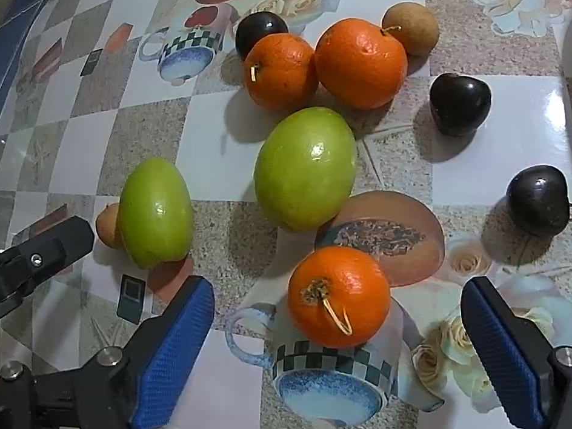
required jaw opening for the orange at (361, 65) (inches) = 1.5
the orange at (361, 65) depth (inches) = 5.4
